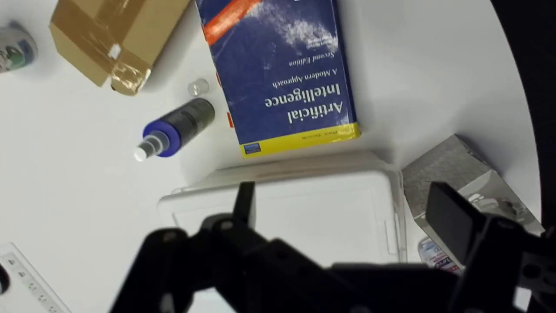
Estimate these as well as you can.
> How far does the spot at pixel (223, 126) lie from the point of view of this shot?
52.6 centimeters.
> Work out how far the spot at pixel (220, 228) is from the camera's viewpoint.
11.3 centimeters, roughly.
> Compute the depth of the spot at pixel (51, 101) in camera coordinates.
It's roughly 55.7 centimeters from the lens.
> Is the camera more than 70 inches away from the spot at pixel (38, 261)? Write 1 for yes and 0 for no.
0
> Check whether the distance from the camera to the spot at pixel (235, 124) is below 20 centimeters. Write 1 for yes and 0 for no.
0
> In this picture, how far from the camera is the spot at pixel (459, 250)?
Roughly 13.2 centimeters from the viewpoint.
